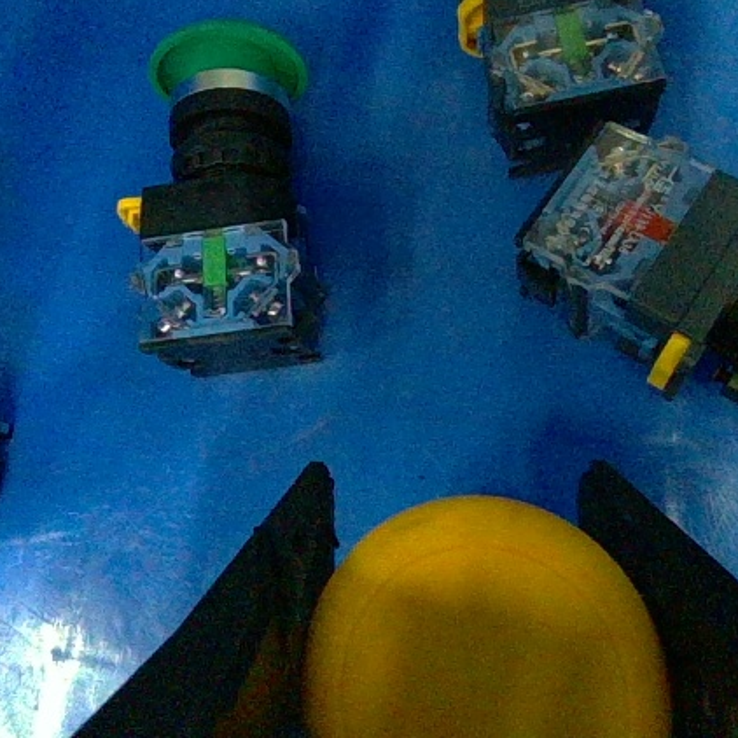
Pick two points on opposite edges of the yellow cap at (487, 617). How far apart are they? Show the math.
True size ≈ 3.5 cm
Edge pixels: (315, 617), (647, 617)
Size in pixels = 647 - 315 = 332 px
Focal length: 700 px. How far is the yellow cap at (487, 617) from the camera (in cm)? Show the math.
Distance = focal length × true size / size in pixels = 700 × 3.5 / 332 = 7.4 cm
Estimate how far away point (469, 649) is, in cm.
7.1
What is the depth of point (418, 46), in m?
0.192
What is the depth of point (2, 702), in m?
0.148
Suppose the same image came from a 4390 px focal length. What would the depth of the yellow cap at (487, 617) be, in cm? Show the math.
Distance = focal length × true size / size in pixels = 4390 × 3.5 / 332 = 46.3 cm
